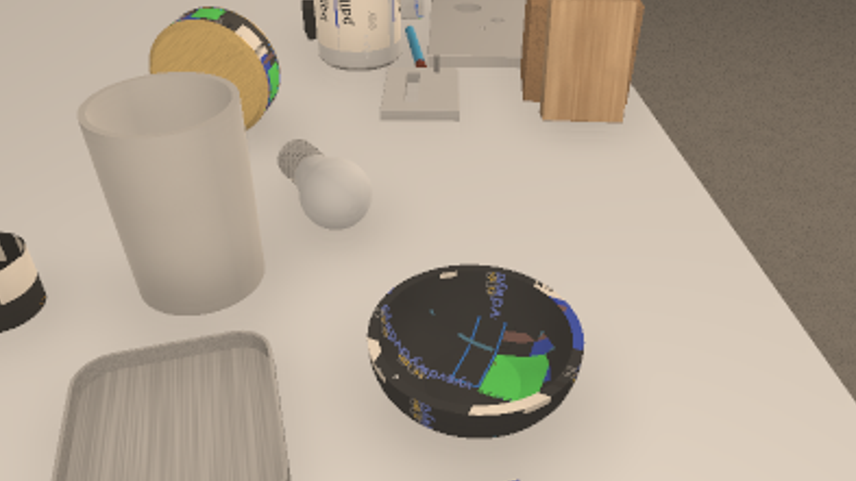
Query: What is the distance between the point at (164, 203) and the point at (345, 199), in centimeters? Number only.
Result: 10.5
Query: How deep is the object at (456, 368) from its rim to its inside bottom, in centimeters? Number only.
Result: 3.1
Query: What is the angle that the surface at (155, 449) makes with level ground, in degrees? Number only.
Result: 0
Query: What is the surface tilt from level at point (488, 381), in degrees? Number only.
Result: 0
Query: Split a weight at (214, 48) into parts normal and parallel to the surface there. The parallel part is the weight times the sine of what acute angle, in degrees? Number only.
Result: 90
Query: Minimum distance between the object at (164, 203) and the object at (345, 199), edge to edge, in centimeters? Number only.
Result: 3.0
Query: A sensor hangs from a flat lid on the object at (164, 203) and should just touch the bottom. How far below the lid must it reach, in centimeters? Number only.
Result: 9.8
